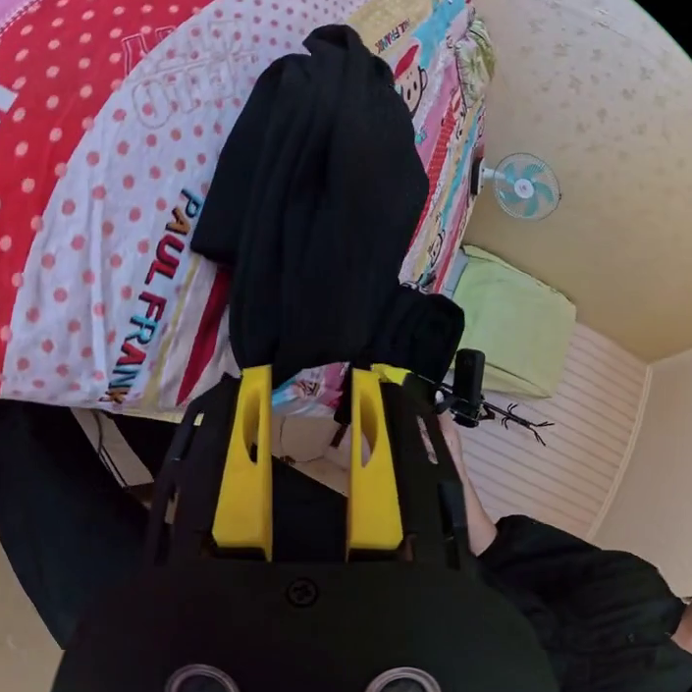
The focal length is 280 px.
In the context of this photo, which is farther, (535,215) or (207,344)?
(535,215)

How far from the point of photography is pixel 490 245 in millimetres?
2016

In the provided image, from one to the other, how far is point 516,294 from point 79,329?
2.457m

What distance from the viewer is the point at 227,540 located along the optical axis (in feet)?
0.173

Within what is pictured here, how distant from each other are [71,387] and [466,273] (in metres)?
2.342

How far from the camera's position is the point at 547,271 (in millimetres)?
1906

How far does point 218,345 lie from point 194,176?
14.3cm

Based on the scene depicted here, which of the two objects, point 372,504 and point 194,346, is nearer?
point 372,504

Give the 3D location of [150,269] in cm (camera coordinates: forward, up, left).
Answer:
(15.1, 5.4, 12.6)

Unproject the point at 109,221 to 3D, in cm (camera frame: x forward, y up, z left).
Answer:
(11.5, 7.8, 13.3)

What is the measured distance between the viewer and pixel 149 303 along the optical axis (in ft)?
0.518

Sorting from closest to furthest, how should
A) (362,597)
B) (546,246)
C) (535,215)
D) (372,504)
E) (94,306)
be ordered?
(362,597)
(372,504)
(94,306)
(535,215)
(546,246)

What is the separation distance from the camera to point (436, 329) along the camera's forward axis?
567 mm

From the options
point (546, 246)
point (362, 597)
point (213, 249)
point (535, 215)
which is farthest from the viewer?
point (546, 246)

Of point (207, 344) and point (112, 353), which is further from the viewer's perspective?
point (207, 344)

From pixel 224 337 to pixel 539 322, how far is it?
2399 mm

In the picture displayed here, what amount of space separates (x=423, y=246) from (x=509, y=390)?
67.96 inches

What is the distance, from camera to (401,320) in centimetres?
56.5

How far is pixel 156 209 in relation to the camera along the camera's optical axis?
141 mm

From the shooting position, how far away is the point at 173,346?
0.618 feet

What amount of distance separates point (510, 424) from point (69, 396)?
2.598m

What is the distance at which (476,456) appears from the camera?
6.980ft

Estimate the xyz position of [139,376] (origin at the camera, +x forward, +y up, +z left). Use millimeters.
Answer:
(171, -20, 154)
